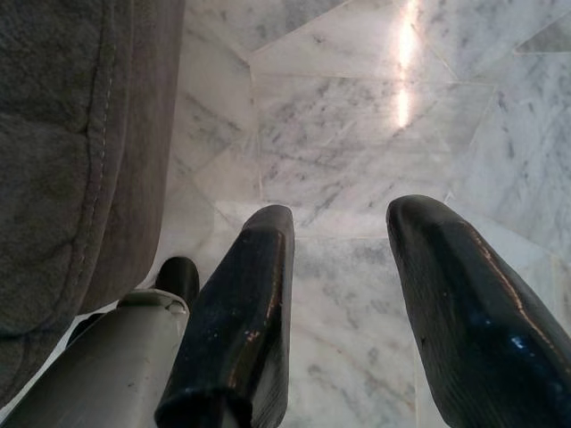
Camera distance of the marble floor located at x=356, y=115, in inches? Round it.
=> 28 in
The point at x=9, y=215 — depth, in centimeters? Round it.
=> 11 cm
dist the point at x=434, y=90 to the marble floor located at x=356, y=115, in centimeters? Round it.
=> 18 cm
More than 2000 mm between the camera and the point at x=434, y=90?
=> No
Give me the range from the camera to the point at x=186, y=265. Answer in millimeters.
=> 626 mm
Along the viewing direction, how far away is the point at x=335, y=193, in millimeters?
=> 698 mm
